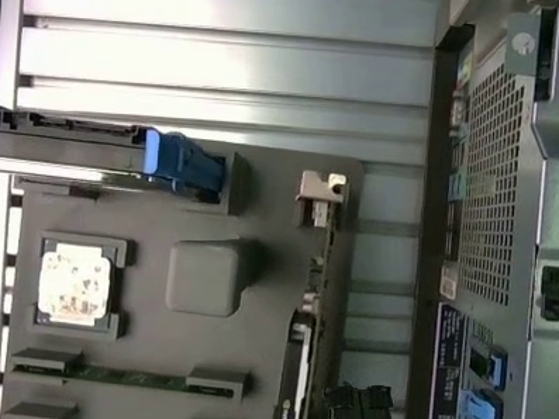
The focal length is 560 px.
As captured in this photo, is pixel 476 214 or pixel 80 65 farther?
pixel 80 65

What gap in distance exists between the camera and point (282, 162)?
1.205 ft

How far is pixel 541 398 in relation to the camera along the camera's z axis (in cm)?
19.2

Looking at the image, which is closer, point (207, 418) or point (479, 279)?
point (479, 279)

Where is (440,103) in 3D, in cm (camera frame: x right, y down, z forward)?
(10.2, -6.8, 34.8)

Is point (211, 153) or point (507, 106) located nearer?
point (507, 106)

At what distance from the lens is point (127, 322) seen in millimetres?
372

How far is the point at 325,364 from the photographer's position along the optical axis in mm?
362

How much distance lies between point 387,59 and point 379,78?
0.013 metres

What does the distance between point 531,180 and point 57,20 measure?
1.073 feet

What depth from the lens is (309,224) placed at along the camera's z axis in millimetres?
335

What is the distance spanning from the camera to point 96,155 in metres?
0.223

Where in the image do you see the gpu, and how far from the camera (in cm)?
[307,328], 29.0 cm

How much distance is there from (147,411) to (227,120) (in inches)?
7.86

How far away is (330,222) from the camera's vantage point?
286mm

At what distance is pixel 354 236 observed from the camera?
0.365 metres

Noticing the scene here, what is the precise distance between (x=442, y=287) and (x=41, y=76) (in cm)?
29.8

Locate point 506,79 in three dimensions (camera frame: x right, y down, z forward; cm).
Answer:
(10.5, -6.0, 25.0)
